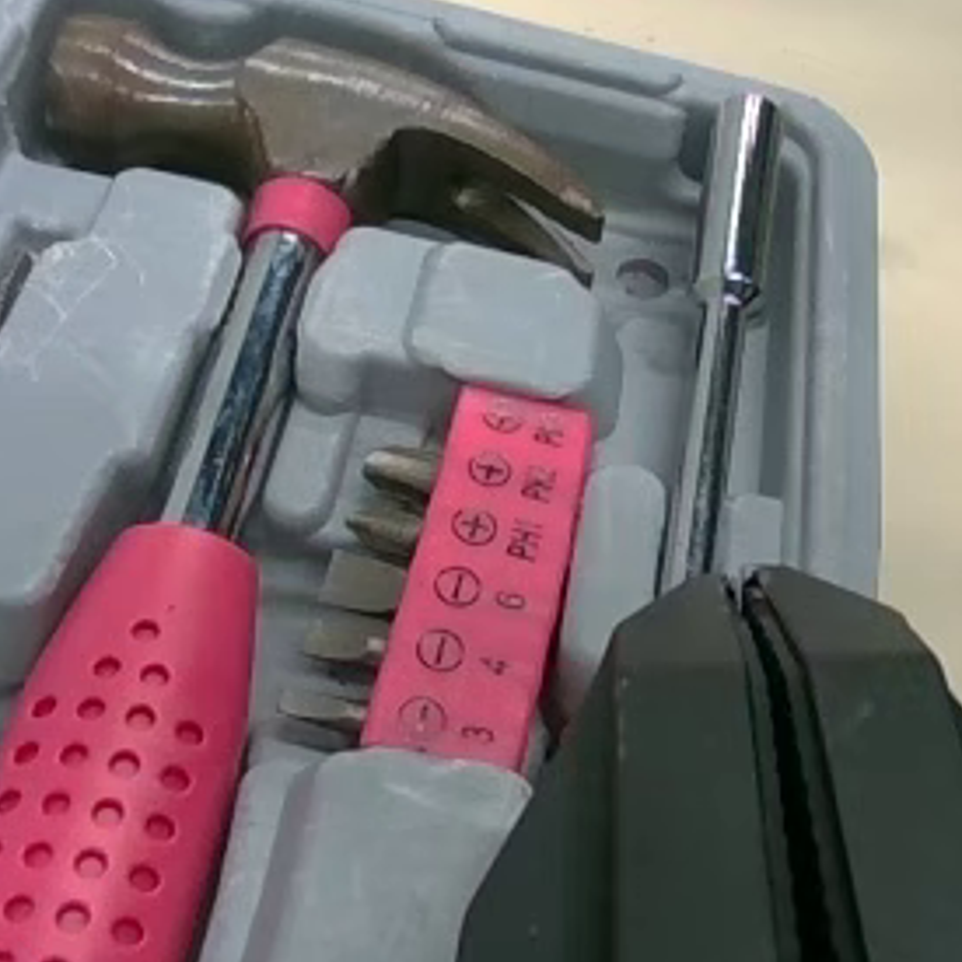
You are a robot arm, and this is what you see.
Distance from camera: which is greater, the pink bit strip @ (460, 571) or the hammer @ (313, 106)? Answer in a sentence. Comparing the hammer @ (313, 106) and the pink bit strip @ (460, 571), the more distant object is the hammer.
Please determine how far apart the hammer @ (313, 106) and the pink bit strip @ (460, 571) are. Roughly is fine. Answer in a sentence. The 3D distance between the hammer @ (313, 106) and the pink bit strip @ (460, 571) comes to 3 in.
